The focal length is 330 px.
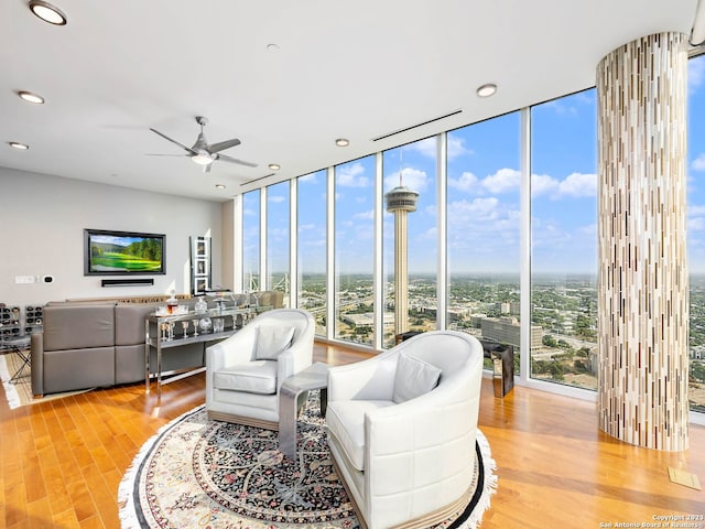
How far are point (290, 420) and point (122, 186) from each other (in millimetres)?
6562

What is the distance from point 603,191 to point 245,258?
679 centimetres

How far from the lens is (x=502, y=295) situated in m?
3.80

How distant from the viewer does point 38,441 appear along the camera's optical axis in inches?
98.7

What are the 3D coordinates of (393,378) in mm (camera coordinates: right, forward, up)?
(287, 2291, -791)

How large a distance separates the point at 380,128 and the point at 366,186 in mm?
1280

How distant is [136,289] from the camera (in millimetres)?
6859

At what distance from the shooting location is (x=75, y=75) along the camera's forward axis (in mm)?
2834

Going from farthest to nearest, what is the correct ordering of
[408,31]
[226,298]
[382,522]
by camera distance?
[226,298], [408,31], [382,522]

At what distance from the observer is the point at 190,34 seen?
2.36 m

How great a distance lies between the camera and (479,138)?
13.0 ft

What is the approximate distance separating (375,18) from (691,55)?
2.66 m

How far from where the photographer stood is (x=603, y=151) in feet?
8.82

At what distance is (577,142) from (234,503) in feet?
13.6

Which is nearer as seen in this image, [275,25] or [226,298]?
[275,25]

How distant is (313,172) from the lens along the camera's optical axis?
600 cm

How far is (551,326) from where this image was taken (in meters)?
3.47

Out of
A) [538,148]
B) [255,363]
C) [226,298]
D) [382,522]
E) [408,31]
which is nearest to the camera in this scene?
[382,522]

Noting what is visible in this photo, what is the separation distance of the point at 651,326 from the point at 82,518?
12.4 ft

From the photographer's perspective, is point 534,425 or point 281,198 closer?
point 534,425

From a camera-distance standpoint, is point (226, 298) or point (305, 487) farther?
point (226, 298)

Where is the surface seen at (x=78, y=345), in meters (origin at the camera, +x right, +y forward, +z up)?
(-2.85, 3.43, -0.84)

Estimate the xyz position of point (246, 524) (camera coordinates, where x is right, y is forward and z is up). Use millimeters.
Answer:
(-543, 1688, -1326)
